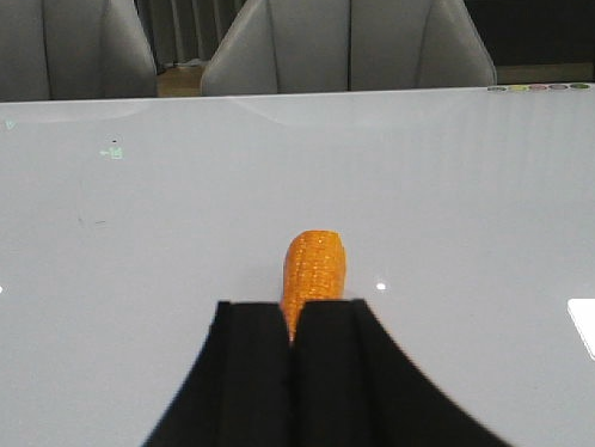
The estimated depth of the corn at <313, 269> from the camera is 39cm.
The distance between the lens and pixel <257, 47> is 98cm.
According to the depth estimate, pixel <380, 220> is 53cm from the camera.
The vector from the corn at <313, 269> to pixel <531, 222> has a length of 23cm.
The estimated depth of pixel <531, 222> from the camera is 51cm.
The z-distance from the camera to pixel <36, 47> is 116cm.
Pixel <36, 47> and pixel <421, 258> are 100cm apart.
